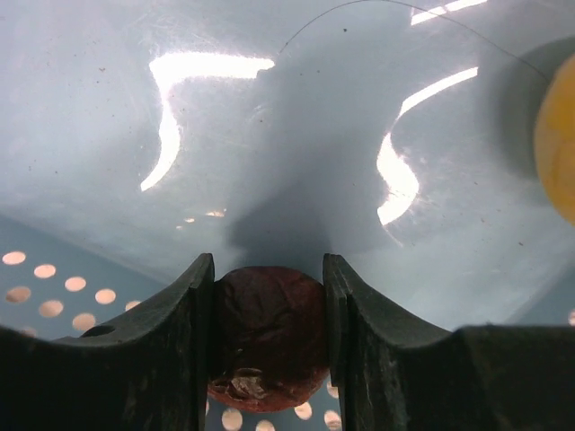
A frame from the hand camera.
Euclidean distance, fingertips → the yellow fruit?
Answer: 11.0 centimeters
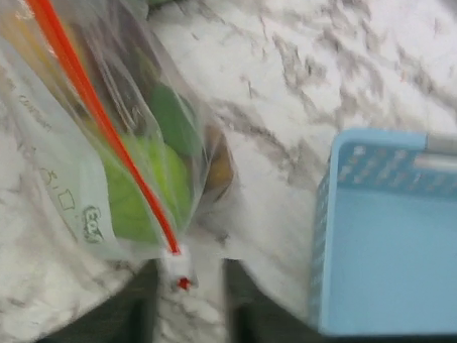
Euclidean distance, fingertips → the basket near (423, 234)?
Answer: 26.7 centimeters
